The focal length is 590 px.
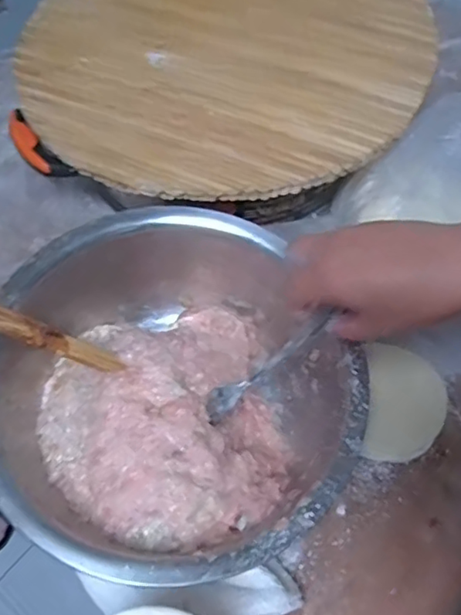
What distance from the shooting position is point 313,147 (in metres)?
0.513

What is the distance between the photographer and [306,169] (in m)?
0.500

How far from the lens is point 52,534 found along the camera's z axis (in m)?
0.360

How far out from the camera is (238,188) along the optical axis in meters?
0.495

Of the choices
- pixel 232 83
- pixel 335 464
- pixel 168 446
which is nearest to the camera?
pixel 335 464

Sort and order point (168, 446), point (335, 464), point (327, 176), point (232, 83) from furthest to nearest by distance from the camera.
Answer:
point (232, 83) → point (327, 176) → point (168, 446) → point (335, 464)

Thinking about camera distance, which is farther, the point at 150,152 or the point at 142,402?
the point at 150,152

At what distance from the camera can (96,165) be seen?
0.513m

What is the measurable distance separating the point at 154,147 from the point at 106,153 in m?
0.043

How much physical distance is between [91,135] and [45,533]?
33.8cm

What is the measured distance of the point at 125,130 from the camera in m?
0.536

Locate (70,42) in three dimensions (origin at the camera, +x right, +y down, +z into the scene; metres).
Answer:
(-0.160, -0.263, 0.602)

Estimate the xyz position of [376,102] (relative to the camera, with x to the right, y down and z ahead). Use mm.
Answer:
(131, -183, 538)

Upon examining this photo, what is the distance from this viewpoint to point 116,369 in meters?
0.455

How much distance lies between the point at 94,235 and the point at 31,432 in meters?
0.163

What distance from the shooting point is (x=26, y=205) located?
2.099 feet

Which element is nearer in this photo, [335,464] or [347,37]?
[335,464]

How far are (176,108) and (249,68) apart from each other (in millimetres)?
84

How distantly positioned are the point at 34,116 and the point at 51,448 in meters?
0.310

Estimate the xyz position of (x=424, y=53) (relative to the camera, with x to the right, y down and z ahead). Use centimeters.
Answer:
(18.4, -24.0, 57.0)

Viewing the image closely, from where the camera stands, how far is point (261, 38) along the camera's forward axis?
59.1 cm

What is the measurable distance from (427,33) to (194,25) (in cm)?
22.9
